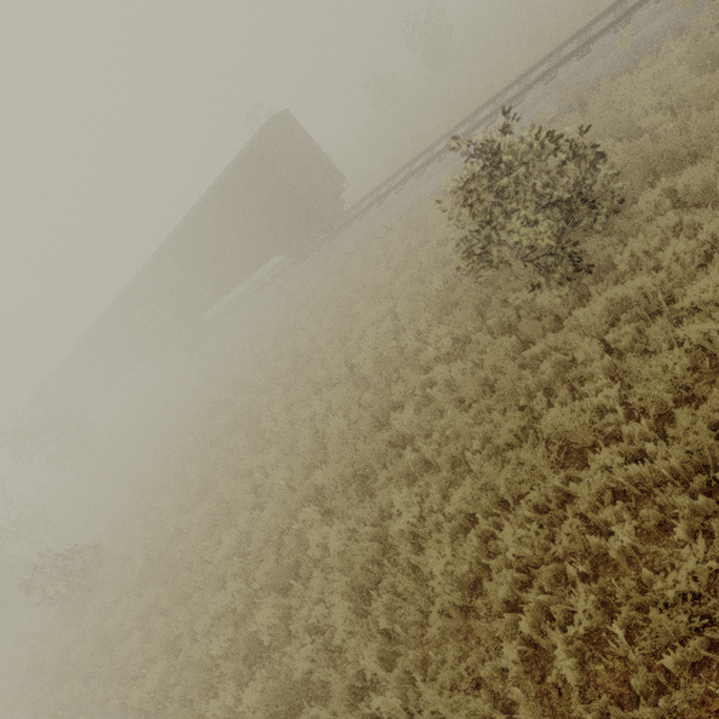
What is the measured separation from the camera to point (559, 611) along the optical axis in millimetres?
4476

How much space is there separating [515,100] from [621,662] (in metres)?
16.1

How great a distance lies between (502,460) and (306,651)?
3.97m

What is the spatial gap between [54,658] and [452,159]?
19998mm

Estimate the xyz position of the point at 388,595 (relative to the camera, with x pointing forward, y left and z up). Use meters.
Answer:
(6.25, -0.42, -3.38)

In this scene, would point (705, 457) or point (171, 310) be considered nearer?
point (705, 457)

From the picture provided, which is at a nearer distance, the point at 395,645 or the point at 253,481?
the point at 395,645

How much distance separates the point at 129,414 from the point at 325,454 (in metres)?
26.3

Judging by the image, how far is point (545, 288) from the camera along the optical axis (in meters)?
7.92

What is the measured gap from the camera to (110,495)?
20306mm

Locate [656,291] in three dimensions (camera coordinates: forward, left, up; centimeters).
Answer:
(626, -418, 93)

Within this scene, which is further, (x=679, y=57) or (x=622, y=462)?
(x=679, y=57)

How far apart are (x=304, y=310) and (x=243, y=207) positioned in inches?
234

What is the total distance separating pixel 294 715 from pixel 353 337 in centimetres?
911

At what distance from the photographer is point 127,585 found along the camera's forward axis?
12473mm

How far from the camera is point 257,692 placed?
672 cm

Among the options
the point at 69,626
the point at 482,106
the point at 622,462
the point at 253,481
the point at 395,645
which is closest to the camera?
the point at 622,462

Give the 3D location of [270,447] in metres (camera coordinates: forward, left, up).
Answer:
(12.85, 2.48, -2.51)

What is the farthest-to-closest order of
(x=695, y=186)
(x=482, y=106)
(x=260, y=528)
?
(x=482, y=106)
(x=260, y=528)
(x=695, y=186)

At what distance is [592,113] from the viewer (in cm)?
1163

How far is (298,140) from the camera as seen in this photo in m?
20.4

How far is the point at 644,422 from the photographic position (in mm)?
5169

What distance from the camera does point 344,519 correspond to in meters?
8.08
